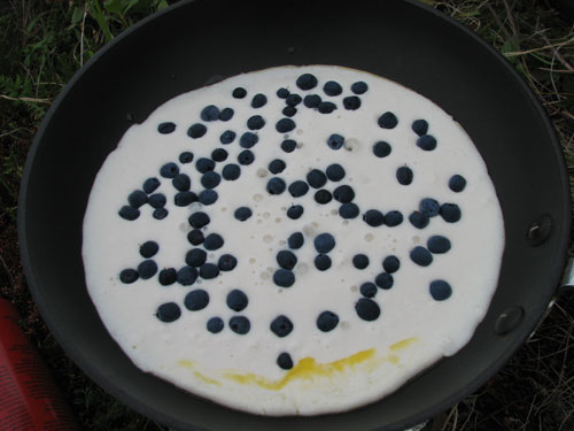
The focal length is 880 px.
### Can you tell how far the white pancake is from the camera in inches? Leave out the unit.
16.7

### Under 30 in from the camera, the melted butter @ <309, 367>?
Yes

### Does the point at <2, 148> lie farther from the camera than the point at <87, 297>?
Yes

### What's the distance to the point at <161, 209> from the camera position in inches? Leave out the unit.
17.0

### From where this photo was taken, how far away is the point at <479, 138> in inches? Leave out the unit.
17.7

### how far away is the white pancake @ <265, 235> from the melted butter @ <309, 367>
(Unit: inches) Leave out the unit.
2.6

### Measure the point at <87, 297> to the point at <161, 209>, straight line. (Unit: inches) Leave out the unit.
2.2

